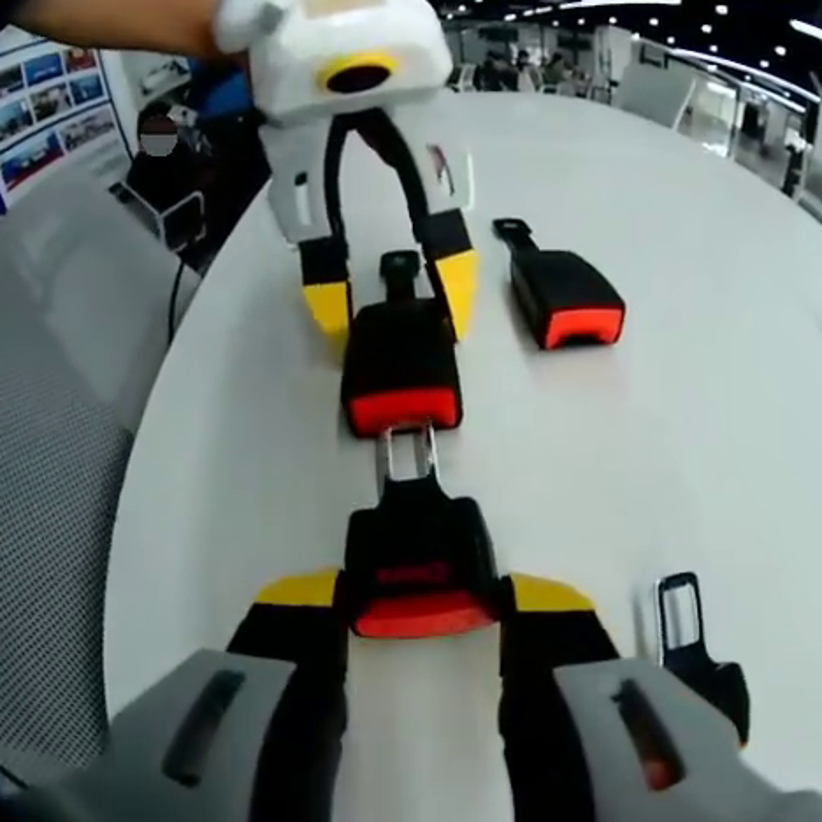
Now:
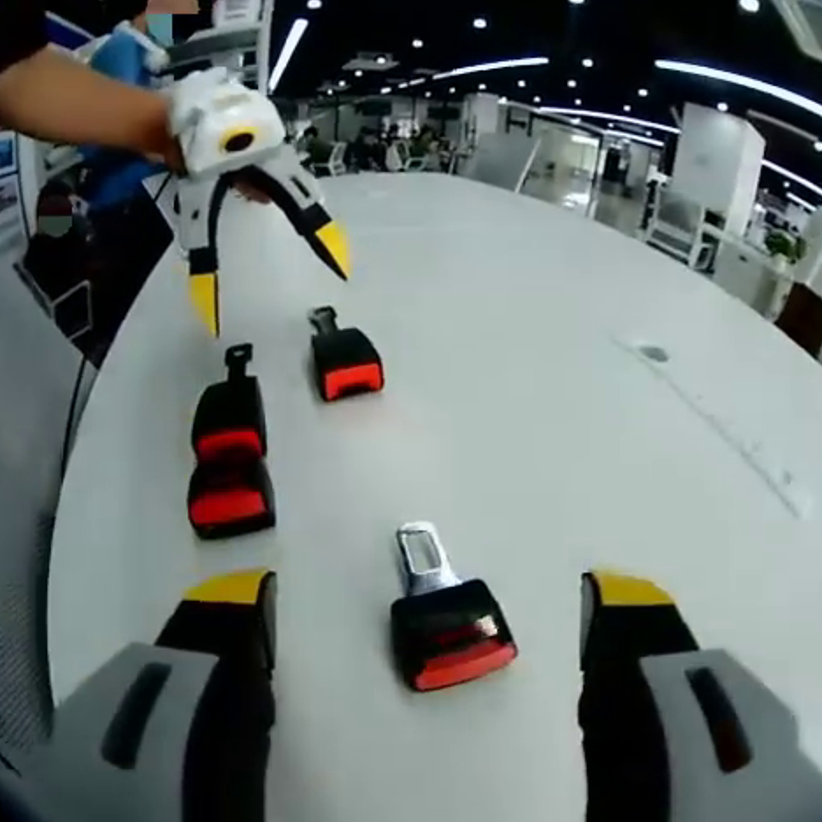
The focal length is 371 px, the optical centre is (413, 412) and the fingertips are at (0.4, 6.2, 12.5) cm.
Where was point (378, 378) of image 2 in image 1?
[615, 329]
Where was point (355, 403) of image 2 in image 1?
[579, 356]
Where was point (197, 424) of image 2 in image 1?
[351, 372]
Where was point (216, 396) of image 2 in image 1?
[380, 332]
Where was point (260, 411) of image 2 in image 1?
[453, 358]
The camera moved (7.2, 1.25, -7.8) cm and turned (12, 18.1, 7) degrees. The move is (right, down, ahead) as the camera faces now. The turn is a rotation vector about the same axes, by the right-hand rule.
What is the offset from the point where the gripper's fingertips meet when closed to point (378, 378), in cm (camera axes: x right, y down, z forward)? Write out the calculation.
Match in image 1: (615, 329)
Lens distortion: too large to triangulate
Depth by eye: about 28.8 cm
Right of the camera = (x - centre x) * depth / focal length = (378 - 413) * 28.8 / 371 = -2.7 cm
Down from the camera = (y - centre y) * depth / focal length = (378 - 412) * 28.8 / 371 = -2.6 cm
From the fingertips = (right, down, depth) - fingertips = (-2.7, -2.6, 28.8) - (0.4, 6.2, 12.5) = (-3.1, -8.8, 16.3) cm
Between the fingers? no
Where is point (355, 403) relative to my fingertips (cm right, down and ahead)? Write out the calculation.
Match in image 1: (579, 356)
Lens distortion: too large to triangulate
Depth by eye: about 28.4 cm
Right of the camera = (x - centre x) * depth / focal length = (355 - 413) * 28.4 / 371 = -4.4 cm
Down from the camera = (y - centre y) * depth / focal length = (403 - 412) * 28.4 / 371 = -0.7 cm
From the fingertips = (right, down, depth) - fingertips = (-4.4, -0.7, 28.4) - (0.4, 6.2, 12.5) = (-4.8, -6.9, 15.9) cm
Between the fingers? no
